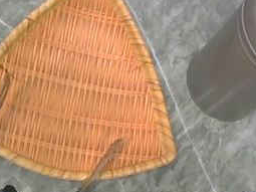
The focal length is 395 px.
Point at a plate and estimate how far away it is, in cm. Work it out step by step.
Position in the image: (71, 80)
Endpoints: (18, 24), (104, 178)
Size in the image = √((104 − 18)² + (178 − 24)²) = 176 px
Real size ≈ 18.8 cm
Depth = focal length × real size / size in the image = 395 × 18.8 / 176 = 42.2 cm
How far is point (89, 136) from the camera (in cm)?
44.7
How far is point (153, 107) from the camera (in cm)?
45.2
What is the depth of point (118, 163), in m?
0.43
